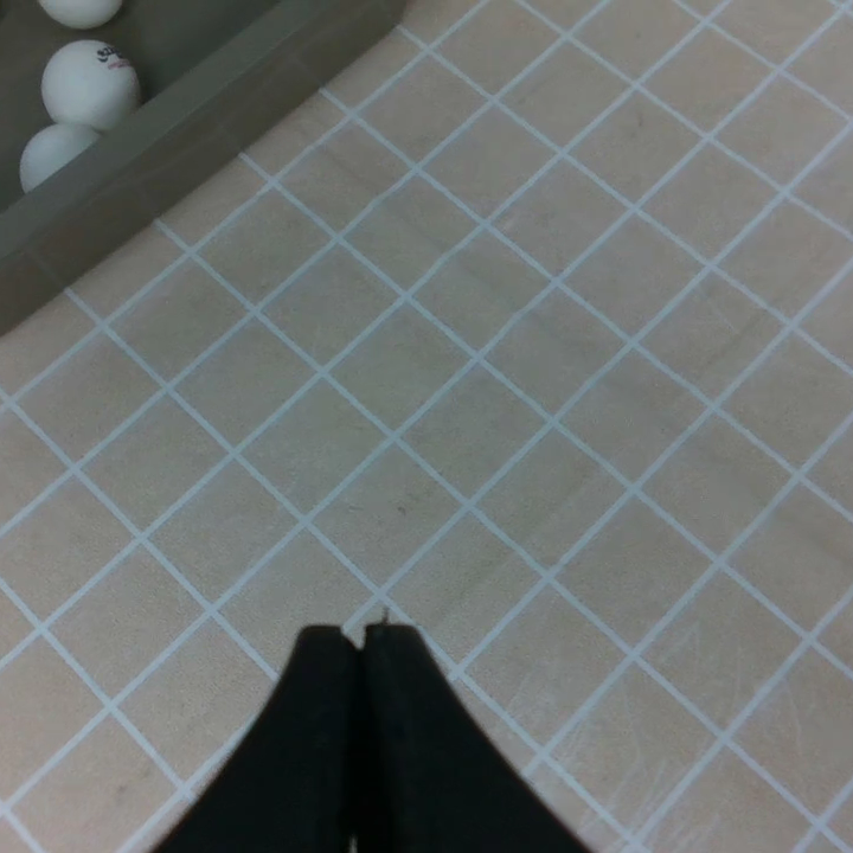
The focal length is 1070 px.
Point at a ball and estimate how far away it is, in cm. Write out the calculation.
Location: (90, 84)
Opposite edges: (43, 75), (140, 94)
Apparent span = sqrt((140 - 43)^2 + (94 - 75)^2) = 99 px
True span ≈ 3.9 cm
Distance = focal length * true span / apparent span = 1070 * 3.9 / 99 = 42.2 cm
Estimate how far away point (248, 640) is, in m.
0.385
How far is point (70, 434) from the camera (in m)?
0.416
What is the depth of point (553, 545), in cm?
39.6
